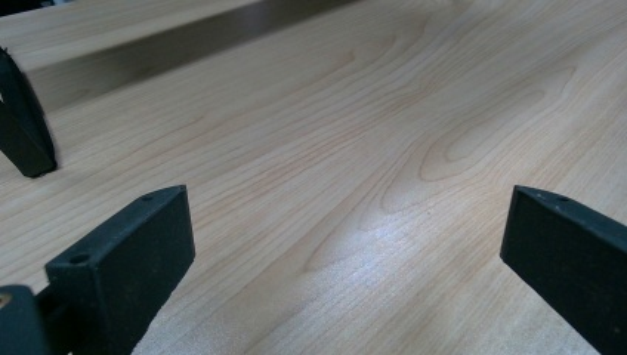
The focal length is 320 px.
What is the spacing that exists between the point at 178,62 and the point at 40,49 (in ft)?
0.319

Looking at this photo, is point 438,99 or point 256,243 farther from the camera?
point 438,99

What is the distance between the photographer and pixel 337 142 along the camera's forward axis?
137 mm

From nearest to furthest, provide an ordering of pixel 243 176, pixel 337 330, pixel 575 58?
pixel 337 330 < pixel 243 176 < pixel 575 58

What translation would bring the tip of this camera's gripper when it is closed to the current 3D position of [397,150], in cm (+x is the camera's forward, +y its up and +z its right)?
(1.9, 1.9, 2.5)

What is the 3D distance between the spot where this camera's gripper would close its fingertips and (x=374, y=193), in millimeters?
13

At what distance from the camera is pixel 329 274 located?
0.313 ft

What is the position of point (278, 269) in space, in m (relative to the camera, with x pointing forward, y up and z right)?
(0.097, -0.028, -0.011)

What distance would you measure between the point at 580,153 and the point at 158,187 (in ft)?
0.547

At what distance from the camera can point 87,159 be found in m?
0.133

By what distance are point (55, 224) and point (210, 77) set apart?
0.337 ft

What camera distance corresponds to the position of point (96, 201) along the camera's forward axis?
4.62 inches

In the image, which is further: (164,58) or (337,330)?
(164,58)

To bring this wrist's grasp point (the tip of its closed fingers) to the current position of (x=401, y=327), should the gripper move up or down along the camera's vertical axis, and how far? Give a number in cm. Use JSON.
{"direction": "down", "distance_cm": 3.2}

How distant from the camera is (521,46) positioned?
7.66 inches

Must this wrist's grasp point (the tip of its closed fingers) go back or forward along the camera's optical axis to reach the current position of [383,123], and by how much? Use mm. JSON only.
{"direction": "forward", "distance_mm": 32}

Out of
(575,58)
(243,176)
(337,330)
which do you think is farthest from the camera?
(575,58)

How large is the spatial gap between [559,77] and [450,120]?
0.076 m

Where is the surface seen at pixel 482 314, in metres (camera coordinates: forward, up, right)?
(0.086, -0.037, 0.045)

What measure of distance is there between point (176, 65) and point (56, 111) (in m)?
0.064

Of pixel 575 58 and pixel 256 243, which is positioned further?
pixel 575 58

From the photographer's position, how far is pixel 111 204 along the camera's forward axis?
11.6 cm

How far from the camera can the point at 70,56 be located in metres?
0.197

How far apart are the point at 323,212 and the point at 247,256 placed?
0.029m

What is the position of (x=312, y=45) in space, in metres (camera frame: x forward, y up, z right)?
(0.202, 0.084, -0.001)

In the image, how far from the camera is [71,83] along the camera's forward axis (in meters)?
0.174

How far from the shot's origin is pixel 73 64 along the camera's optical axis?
0.188 metres
